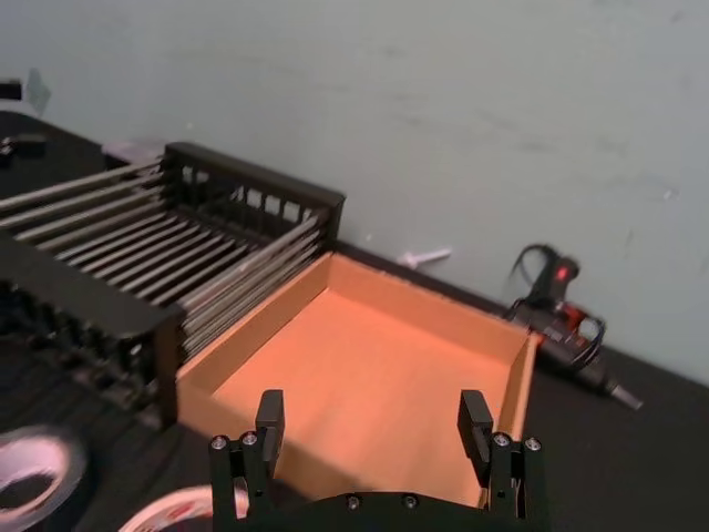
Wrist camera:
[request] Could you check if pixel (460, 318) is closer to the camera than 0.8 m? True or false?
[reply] True.
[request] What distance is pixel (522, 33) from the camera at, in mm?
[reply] About 376 mm.
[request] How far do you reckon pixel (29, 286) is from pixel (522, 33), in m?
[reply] About 0.412 m.
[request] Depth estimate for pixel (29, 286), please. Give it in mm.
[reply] About 236 mm.
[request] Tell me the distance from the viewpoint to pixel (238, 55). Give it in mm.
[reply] About 520 mm.
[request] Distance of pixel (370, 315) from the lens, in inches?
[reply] About 16.3 in.
